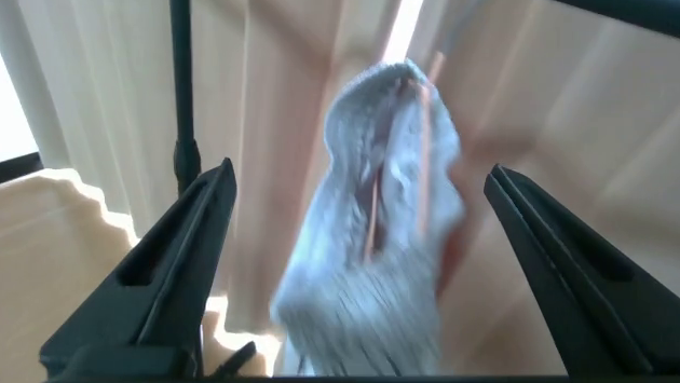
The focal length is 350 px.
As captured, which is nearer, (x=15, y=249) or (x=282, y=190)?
(x=282, y=190)

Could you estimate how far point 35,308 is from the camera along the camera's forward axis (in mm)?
973

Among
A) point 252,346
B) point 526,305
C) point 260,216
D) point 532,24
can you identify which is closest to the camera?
point 532,24

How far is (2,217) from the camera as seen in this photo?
1.156 meters

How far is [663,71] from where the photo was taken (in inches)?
11.72

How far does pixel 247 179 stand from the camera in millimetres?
637

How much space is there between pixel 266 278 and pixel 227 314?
0.904 ft

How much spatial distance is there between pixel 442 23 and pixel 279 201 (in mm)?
422

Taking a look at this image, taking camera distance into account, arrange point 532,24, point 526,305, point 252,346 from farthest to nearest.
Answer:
1. point 252,346
2. point 526,305
3. point 532,24

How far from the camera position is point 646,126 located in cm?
32.2

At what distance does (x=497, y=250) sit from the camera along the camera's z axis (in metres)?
0.473

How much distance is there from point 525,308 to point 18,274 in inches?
53.19

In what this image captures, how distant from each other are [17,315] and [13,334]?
0.184ft

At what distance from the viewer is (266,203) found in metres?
0.669

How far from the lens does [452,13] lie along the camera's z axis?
0.334 m

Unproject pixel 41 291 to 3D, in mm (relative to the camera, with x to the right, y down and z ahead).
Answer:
(-880, 296, 1007)

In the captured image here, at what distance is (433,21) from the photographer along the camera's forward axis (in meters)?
0.344

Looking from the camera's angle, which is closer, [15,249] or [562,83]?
[562,83]

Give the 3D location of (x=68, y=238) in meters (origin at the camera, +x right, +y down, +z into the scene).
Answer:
(-0.905, 0.159, 1.142)

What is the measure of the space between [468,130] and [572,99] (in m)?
0.102

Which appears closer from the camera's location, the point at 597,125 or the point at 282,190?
the point at 597,125

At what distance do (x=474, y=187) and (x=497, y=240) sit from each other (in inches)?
3.28

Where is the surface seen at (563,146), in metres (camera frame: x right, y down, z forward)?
(0.238, -0.048, 0.366)
